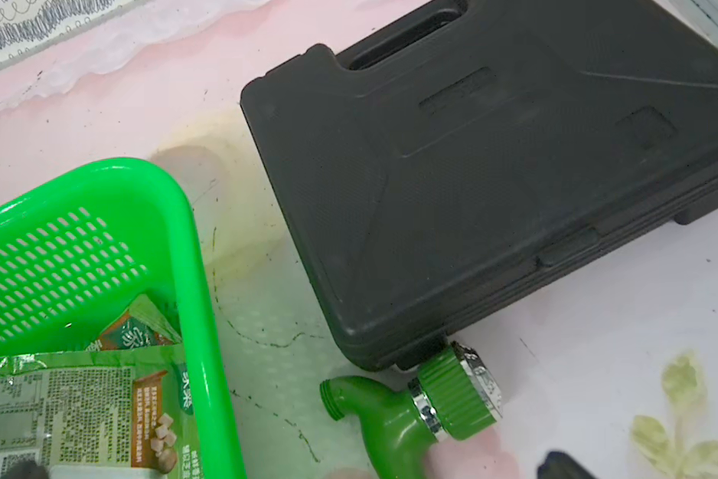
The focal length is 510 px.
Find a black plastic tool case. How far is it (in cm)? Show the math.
Location: (533, 120)
Endpoints: (293, 237), (692, 30)
Size in the image = sqrt((692 - 293)^2 + (237 - 30)^2) = 449 px
Physical size ≈ 22.5 cm
Distance = focal length * physical size / size in the image = 510 * 22.5 / 449 = 25.6 cm
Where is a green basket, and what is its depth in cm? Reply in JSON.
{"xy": [28, 277], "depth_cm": 33.7}
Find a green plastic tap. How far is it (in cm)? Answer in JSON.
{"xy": [447, 405], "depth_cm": 24.0}
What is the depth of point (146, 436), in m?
0.289
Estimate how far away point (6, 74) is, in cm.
57.9
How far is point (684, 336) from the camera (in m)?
0.254
